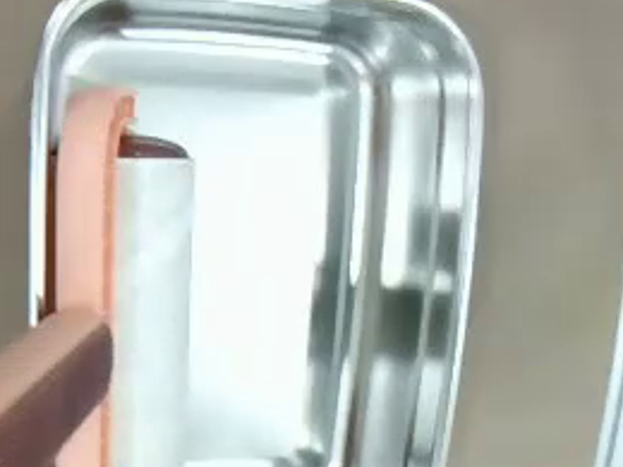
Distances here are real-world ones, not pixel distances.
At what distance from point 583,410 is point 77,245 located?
241 mm

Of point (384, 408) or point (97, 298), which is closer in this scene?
point (97, 298)

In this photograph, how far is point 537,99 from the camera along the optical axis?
0.331 metres

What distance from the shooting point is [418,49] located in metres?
0.262

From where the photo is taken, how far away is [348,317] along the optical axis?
0.306 meters

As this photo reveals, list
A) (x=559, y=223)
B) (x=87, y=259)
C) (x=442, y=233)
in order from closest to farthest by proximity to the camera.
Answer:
1. (x=87, y=259)
2. (x=442, y=233)
3. (x=559, y=223)

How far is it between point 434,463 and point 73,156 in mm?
144

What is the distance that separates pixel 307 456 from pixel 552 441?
115 mm

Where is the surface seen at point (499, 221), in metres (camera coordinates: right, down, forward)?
(0.072, -0.006, 0.330)

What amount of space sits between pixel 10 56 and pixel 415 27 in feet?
0.402

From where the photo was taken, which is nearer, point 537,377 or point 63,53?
point 63,53

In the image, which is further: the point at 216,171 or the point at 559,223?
the point at 559,223

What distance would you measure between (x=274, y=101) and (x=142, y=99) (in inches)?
1.75

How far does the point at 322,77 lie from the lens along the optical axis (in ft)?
0.962

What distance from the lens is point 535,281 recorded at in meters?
0.341

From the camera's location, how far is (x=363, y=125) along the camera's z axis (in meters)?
0.298

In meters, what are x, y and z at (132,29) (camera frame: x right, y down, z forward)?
(-0.054, -0.065, 0.264)

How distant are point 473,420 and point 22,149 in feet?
0.657

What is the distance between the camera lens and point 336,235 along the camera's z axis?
30.3cm

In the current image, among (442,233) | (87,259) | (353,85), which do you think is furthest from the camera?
(353,85)

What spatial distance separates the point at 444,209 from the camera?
0.267 meters

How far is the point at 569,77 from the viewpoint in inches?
13.21

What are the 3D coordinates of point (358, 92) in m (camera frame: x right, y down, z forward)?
(0.017, -0.048, 0.296)
